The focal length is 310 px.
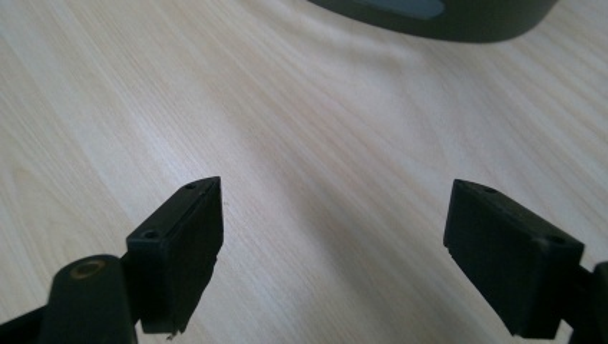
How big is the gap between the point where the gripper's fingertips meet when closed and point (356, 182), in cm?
3.4

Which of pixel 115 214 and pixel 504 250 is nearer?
pixel 504 250

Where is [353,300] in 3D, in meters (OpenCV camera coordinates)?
(0.022, 0.057, 0.139)

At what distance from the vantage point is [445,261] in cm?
13.4

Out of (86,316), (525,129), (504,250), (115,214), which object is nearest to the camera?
(86,316)

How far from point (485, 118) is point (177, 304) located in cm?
13.8

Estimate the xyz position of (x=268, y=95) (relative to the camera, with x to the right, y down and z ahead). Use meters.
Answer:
(-0.017, -0.037, 0.152)

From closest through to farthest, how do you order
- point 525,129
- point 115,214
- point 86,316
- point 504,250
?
point 86,316 < point 504,250 < point 525,129 < point 115,214

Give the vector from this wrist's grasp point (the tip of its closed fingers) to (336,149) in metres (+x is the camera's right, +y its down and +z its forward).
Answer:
(0.006, -0.017, 0.033)

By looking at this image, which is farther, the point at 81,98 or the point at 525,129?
the point at 81,98

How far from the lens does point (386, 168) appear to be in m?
0.14

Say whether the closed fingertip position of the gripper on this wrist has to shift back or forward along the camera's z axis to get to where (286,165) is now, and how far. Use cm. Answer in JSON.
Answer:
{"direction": "forward", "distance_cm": 3.6}

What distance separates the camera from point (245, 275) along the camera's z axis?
0.15m

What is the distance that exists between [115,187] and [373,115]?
0.14m

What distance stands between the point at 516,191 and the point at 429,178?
0.04m

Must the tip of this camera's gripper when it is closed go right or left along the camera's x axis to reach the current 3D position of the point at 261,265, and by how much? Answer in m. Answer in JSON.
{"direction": "left", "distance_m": 0.028}

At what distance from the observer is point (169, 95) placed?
160mm

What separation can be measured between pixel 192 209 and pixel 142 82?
0.390 ft

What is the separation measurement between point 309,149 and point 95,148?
114mm

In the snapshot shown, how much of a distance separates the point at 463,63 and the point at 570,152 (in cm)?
5.8

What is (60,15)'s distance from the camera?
0.573 feet

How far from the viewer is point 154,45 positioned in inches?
6.47

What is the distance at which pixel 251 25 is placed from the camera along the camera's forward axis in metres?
0.16

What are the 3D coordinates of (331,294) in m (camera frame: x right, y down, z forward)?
(0.013, 0.055, 0.140)

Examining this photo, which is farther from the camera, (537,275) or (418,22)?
(418,22)

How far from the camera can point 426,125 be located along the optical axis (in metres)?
0.14

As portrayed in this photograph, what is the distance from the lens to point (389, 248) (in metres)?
0.14
